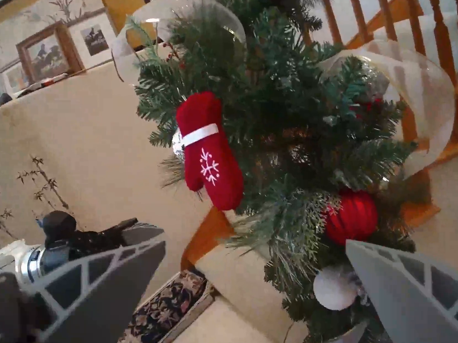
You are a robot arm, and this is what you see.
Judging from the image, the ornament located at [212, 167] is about 12.5 cm long.
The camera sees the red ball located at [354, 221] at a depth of 32.1 cm.
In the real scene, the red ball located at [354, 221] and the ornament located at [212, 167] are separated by 18.3 cm, point to point.
